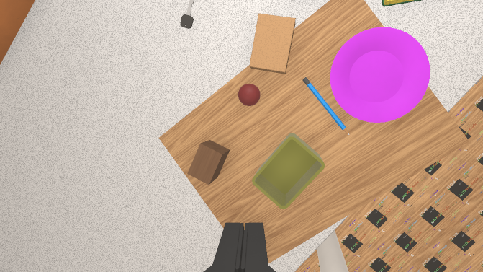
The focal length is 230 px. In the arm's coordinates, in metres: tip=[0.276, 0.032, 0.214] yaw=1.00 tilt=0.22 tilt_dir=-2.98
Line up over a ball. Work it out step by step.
Ball: pixel (249, 94)
Going straight down, the gripper lands at: (277, 151)
Error right in the picture ≈ -0.047 m
Error up in the picture ≈ 0.102 m
Picture right, in the arm's axes = (cos(yaw), sin(yaw)) = (cos(1.00), sin(1.00)) = (0.540, 0.841)
Picture up, in the arm's axes = (-sin(yaw), cos(yaw)) = (-0.841, 0.540)
Move = error right · picture right + error up · picture up = -0.047 · (0.540, 0.841) + 0.102 · (-0.841, 0.540) = (-0.111, 0.016) m
New position = tip + move = (0.276, 0.032) + (-0.111, 0.016) = (0.165, 0.048) m
Length of the move = √((-0.111)² + 0.016²) = 0.112 m
Lined up already (within 0.02 m)? 0.112 ≥ 0.02, so no
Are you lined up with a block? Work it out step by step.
Block: pixel (208, 161)
Going straight down, the gripper lands at: (277, 151)
Error right in the picture ≈ -0.118 m
Error up in the picture ≈ -0.015 m
Picture right, in the arm's axes = (cos(yaw), sin(yaw)) = (cos(1.00), sin(1.00)) = (0.540, 0.841)
Picture up, in the arm's axes = (-sin(yaw), cos(yaw)) = (-0.841, 0.540)
Move = error right · picture right + error up · picture up = -0.118 · (0.540, 0.841) + (-0.015) · (-0.841, 0.540) = (-0.051, -0.107) m
New position = tip + move = (0.276, 0.032) + (-0.051, -0.107) = (0.225, -0.075) m
Length of the move = √((-0.051)² + (-0.107)²) = 0.119 m
Lined up (within 0.02 m)? 0.119 ≥ 0.02, so no
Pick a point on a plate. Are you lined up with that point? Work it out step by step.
Plate: pixel (380, 74)
Going straight down, the gripper lands at: (277, 151)
Error right in the picture ≈ 0.174 m
Error up in the picture ≈ 0.137 m
Picture right, in the arm's axes = (cos(yaw), sin(yaw)) = (cos(1.00), sin(1.00)) = (0.540, 0.841)
Picture up, in the arm's axes = (-sin(yaw), cos(yaw)) = (-0.841, 0.540)
Move = error right · picture right + error up · picture up = 0.174 · (0.540, 0.841) + 0.137 · (-0.841, 0.540) = (-0.021, 0.220) m
New position = tip + move = (0.276, 0.032) + (-0.021, 0.220) = (0.255, 0.252) m
Length of the move = √((-0.021)² + 0.220²) = 0.221 m
Lined up (within 0.02 m)? 0.221 ≥ 0.02, so no
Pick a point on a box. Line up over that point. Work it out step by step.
Box: pixel (272, 43)
Going straight down, the gripper lands at: (277, 151)
Error right in the picture ≈ -0.009 m
Error up in the picture ≈ 0.190 m
Picture right, in the arm's axes = (cos(yaw), sin(yaw)) = (cos(1.00), sin(1.00)) = (0.540, 0.841)
Picture up, in the arm's axes = (-sin(yaw), cos(yaw)) = (-0.841, 0.540)
Move = error right · picture right + error up · picture up = -0.009 · (0.540, 0.841) + 0.190 · (-0.841, 0.540) = (-0.165, 0.095) m
New position = tip + move = (0.276, 0.032) + (-0.165, 0.095) = (0.111, 0.127) m
Length of the move = √((-0.165)² + 0.095²) = 0.190 m
Lined up already (within 0.02 m)? 0.190 ≥ 0.02, so no
